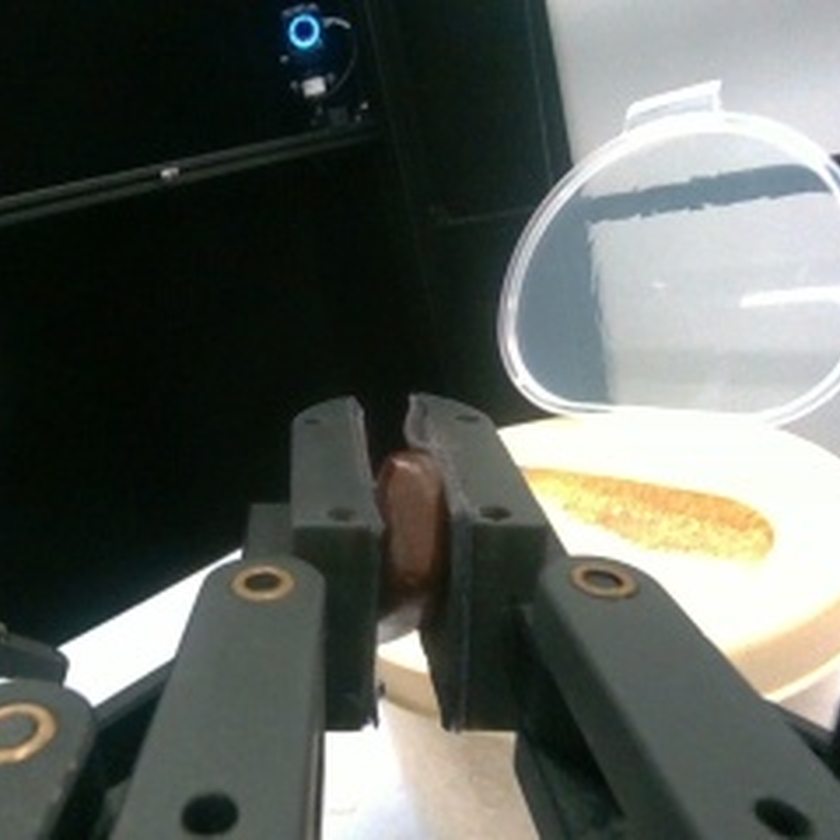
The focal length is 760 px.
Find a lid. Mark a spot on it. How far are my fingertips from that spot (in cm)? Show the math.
Where the fingertips would meet: at (377, 463), depth ≈ 11.2 cm
Lid: at (698, 278), depth ≈ 31.4 cm
Forward = object depth - fingertip depth = 31.4 - 11.2 = 20.2 cm
Right of the fingertips ≈ 14.9 cm
Down from the fingertips ≈ -6.5 cm
Straight-line distance = √(forward² + right² + down²) = √(20.2² + 14.9² + (-6.5)²) = 25.9 cm
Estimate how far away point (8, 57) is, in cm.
116.0
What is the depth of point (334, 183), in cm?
156.1
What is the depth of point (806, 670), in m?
0.206
